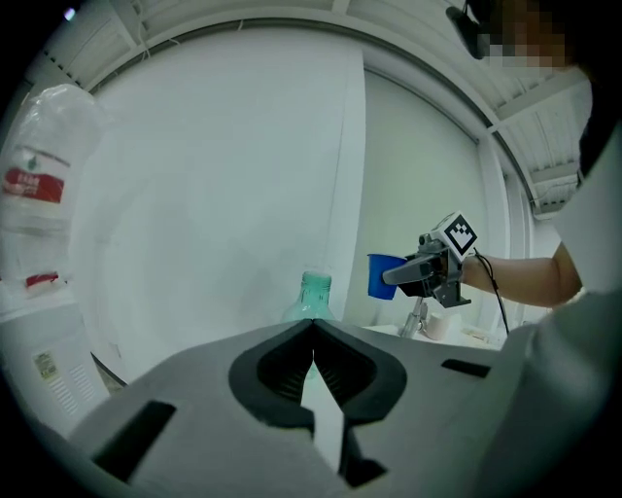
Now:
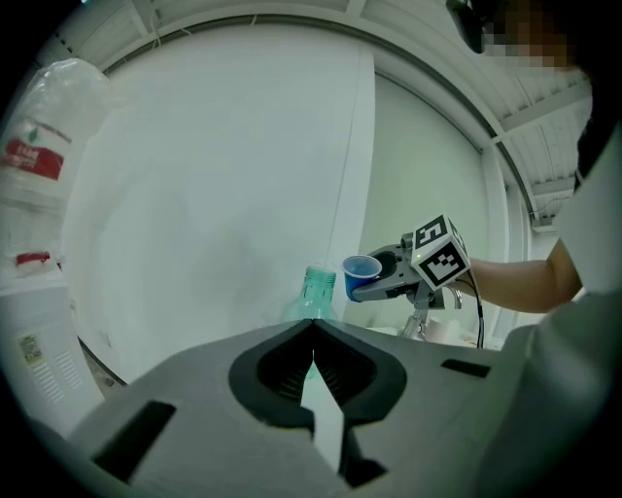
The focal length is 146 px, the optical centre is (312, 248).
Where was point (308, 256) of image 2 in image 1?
[306, 259]
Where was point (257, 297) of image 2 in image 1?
[258, 302]
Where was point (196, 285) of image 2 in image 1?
[200, 293]
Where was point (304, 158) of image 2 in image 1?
[296, 163]
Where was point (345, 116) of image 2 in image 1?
[335, 117]
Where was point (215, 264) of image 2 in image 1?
[216, 272]
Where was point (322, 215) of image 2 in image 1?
[317, 219]
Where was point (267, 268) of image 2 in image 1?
[267, 274]
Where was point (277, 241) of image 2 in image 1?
[274, 248]
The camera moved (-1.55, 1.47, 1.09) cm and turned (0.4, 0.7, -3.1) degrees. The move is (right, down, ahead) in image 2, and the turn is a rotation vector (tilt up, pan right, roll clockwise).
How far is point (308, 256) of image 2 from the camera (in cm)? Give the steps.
In image 1: (306, 259)
Lens distortion: small
Corrected for the turn = (306, 259) rotated by (-0.4, -0.7, 3.1) degrees = (304, 260)
Disparity in x = 304 - 308 = -4 px, too small to triangulate
Estimated depth: about 41.9 cm
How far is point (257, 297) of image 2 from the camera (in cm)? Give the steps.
In image 1: (258, 302)
Lens distortion: small
Corrected for the turn = (258, 302) rotated by (-0.4, -0.7, 3.1) degrees = (253, 300)
Disparity in x = 253 - 257 = -4 px, too small to triangulate
Estimated depth: about 39.9 cm
